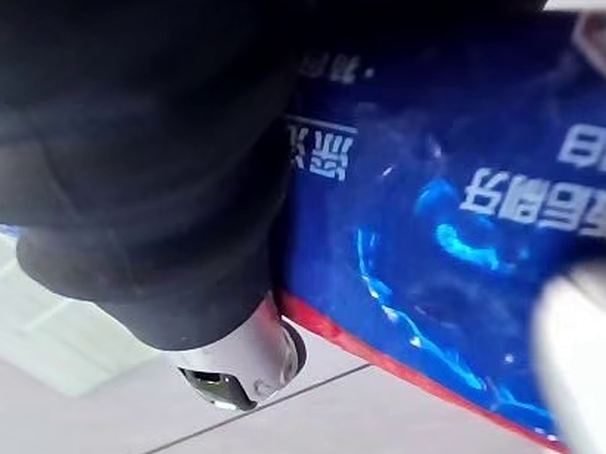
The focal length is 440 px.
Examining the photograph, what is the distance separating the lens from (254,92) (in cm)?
6.1

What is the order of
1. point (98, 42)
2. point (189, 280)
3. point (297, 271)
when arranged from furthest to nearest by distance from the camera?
point (297, 271)
point (189, 280)
point (98, 42)

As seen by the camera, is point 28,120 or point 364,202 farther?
point 364,202

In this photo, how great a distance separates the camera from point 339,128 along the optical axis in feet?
0.24

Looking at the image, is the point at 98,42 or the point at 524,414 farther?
the point at 524,414

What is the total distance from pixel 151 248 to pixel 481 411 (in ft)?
0.20

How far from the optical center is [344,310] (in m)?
0.09

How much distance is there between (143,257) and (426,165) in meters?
0.04

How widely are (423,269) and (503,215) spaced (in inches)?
0.56

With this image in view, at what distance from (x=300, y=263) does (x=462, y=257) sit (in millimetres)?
32

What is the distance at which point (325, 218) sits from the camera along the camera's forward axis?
3.16 inches

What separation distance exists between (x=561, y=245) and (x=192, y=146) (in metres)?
0.05

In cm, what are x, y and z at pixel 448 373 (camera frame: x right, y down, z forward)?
(2.5, 2.5, 7.5)

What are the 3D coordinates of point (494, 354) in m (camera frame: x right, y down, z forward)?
(0.028, 0.019, 0.065)

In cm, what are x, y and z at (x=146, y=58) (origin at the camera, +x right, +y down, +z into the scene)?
(-1.6, -1.7, 4.6)

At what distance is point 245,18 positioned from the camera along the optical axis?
5.4 cm

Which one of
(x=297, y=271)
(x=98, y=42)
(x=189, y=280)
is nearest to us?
(x=98, y=42)

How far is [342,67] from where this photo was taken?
0.242ft

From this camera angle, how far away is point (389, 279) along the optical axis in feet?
0.24

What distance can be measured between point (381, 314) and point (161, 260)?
39 millimetres

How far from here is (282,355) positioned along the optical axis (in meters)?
0.10

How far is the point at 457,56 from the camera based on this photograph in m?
0.06
